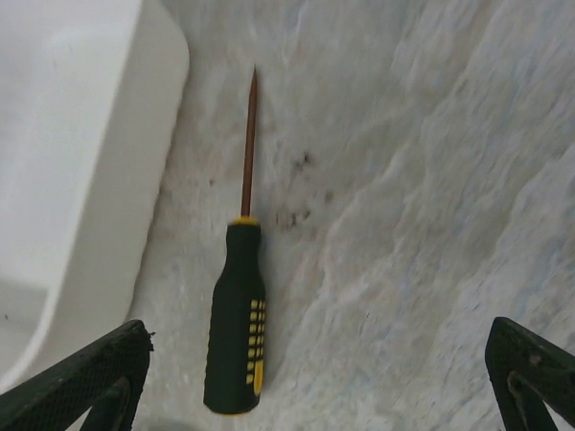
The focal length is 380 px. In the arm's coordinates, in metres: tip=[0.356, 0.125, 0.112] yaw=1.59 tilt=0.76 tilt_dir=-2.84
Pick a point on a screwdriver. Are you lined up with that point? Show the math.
Screwdriver: pixel (235, 357)
Going straight down, the gripper lands at: (367, 322)
Error right in the picture ≈ -0.058 m
Error up in the picture ≈ -0.015 m
Picture right, in the arm's axes = (cos(yaw), sin(yaw)) = (cos(1.59), sin(1.59)) = (-0.019, 1.000)
Picture up, in the arm's axes = (-sin(yaw), cos(yaw)) = (-1.000, -0.019)
Move = error right × picture right + error up × picture up = -0.058 × (-0.019, 1.000) + (-0.015) × (-1.000, -0.019) = (0.016, -0.058) m
Goal = tip + move = (0.356, 0.125) + (0.016, -0.058) = (0.372, 0.067) m
Length of the move = √(0.016² + (-0.058)²) = 0.060 m
Lined up (within 0.02 m)? 0.060 ≥ 0.02, so no
